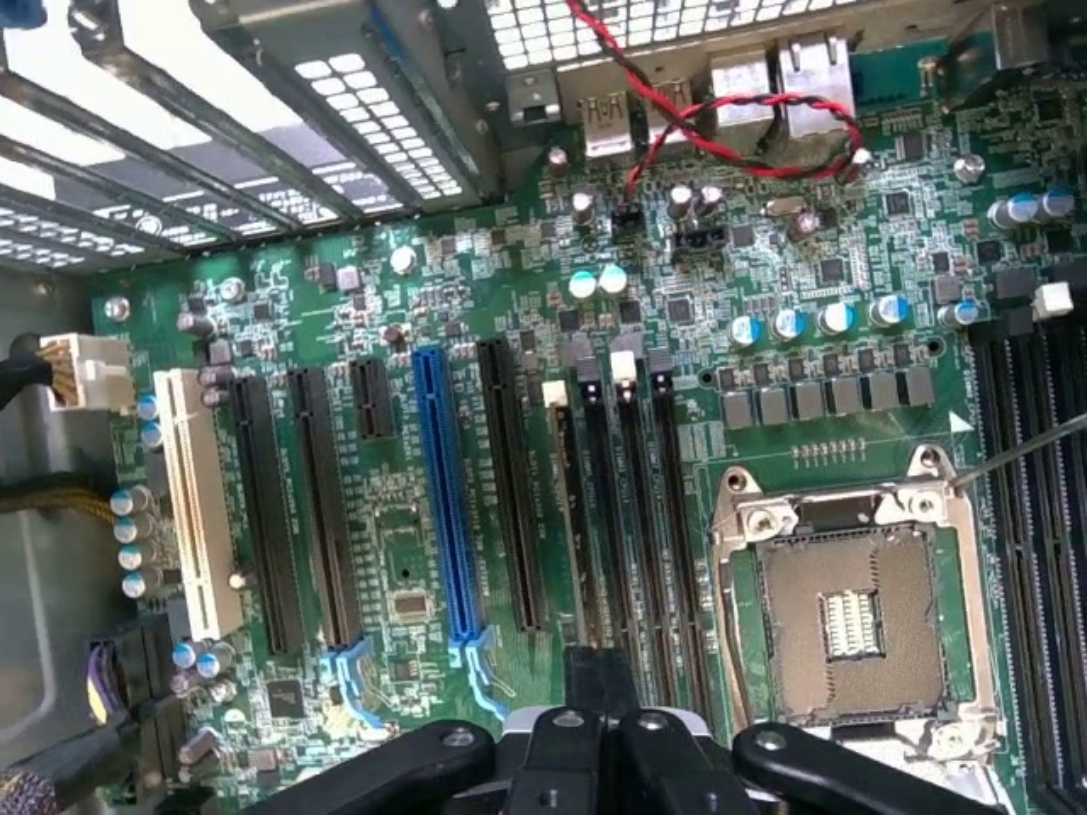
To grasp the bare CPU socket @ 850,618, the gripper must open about 4.8 centimeters.
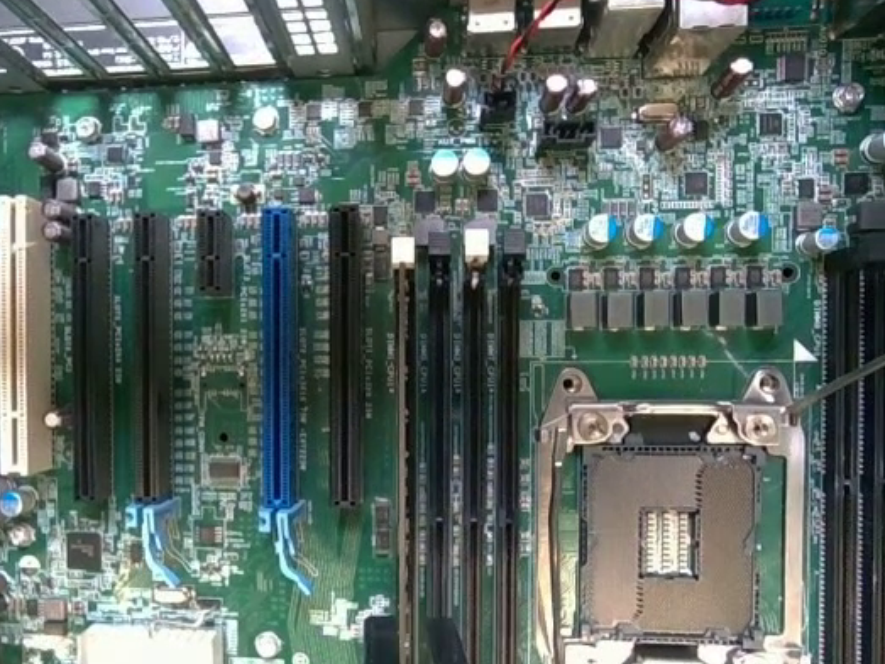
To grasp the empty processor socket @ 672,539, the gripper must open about 4.7 centimeters.
